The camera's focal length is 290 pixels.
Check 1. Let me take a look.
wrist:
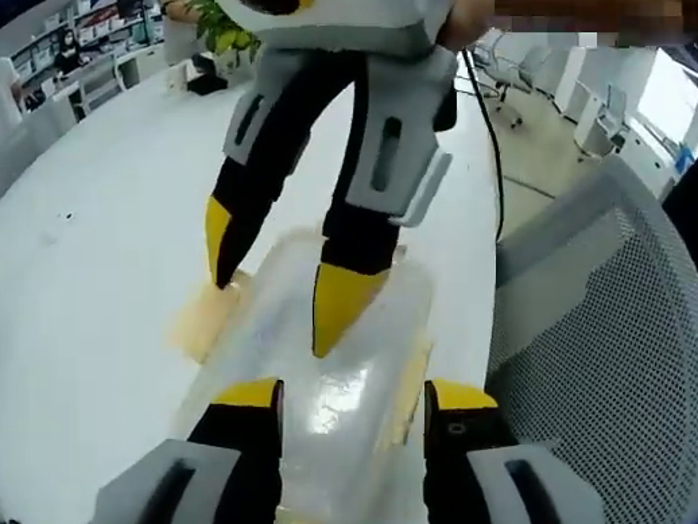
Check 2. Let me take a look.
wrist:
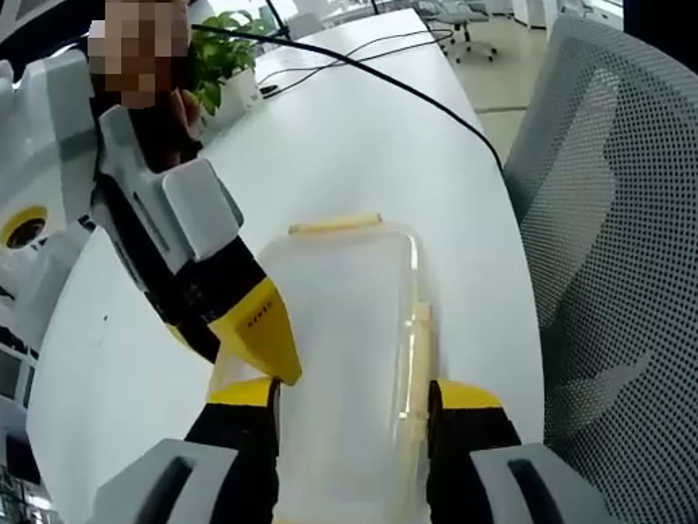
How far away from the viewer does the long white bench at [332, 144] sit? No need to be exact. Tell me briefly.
The depth is 38 cm.
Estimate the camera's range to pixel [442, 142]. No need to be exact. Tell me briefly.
Roughly 30 cm.
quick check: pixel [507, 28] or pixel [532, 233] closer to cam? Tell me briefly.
Pixel [532, 233] is the nearer one.
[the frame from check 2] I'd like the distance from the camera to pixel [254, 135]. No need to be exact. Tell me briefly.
52 cm.
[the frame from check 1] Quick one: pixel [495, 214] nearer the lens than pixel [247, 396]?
No
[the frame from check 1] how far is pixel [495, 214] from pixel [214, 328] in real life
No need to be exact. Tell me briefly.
Around 33 cm.
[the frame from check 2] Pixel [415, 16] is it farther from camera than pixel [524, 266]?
Yes
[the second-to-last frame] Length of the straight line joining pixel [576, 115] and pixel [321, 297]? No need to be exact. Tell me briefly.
Close to 494 cm.
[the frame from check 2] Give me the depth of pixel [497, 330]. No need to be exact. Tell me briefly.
Close to 17 cm.
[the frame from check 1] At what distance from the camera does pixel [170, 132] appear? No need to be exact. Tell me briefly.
Around 42 cm.
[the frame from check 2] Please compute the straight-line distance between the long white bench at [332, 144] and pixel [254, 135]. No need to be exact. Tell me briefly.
approx 24 cm
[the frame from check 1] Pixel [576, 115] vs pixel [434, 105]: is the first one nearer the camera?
No
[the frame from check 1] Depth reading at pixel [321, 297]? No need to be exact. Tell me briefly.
Roughly 11 cm from the viewpoint.
